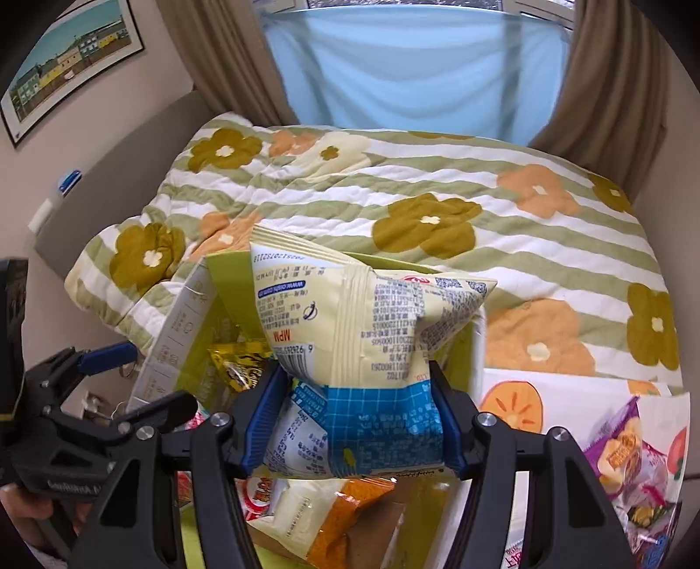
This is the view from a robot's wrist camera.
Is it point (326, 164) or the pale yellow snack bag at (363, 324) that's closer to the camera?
The pale yellow snack bag at (363, 324).
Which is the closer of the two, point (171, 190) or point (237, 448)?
Point (237, 448).
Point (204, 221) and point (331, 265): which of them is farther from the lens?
Point (204, 221).
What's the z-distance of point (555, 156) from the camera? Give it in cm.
73.2 centimeters.
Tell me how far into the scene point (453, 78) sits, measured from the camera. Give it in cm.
82.5 centimeters.
